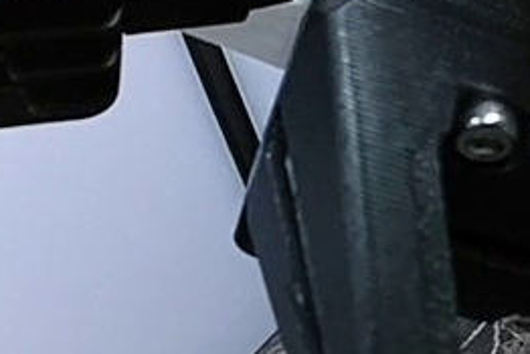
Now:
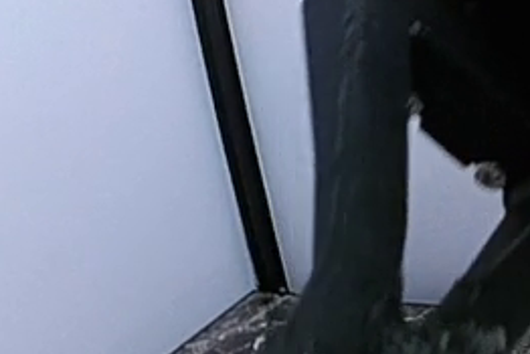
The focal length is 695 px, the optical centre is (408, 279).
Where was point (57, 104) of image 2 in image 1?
[69, 163]
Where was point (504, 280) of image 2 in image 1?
moved
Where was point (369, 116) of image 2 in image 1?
moved
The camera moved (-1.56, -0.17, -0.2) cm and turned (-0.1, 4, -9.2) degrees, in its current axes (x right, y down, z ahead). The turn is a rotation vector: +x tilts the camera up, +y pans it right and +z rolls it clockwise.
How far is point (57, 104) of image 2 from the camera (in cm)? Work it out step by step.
Match in image 1: (69, 163)
Lens distortion: too large to triangulate
Depth ≈ 65.1 cm
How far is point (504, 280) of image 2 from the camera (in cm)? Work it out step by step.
Match in image 1: it moved, so can't triangulate
Depth ≈ 9.5 cm
